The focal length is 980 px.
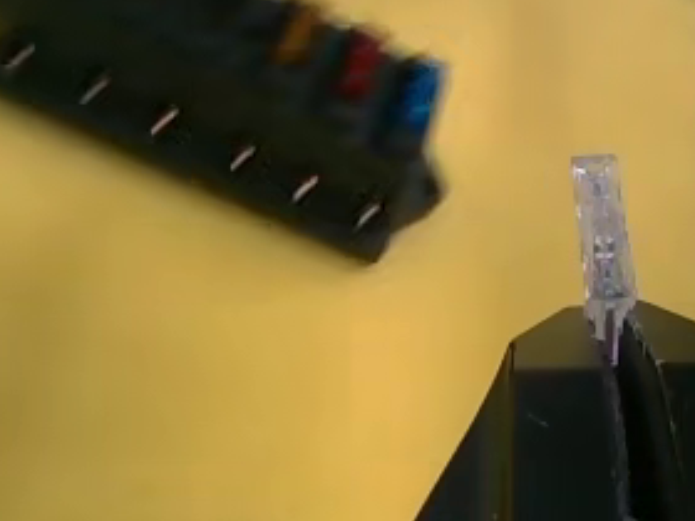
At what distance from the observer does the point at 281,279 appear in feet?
0.715

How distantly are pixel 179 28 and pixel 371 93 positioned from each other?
40 millimetres

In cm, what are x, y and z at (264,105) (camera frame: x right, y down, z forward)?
(-1.6, -3.1, 20.2)

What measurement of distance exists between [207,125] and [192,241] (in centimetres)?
2.5

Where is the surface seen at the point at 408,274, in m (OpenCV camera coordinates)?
(0.015, 0.003, 0.233)

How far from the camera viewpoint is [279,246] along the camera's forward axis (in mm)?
221

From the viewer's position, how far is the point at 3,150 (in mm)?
208

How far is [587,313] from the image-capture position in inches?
3.48

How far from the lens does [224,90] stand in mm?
201

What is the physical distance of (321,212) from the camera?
21.3 cm

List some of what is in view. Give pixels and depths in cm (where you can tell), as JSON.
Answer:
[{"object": "fuse box", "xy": [207, 102], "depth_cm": 20.4}, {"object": "clear fuse", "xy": [599, 244]}]

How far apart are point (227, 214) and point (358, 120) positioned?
38mm

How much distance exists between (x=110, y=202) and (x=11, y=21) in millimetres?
39

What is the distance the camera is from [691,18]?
0.340 m

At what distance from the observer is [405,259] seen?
235mm
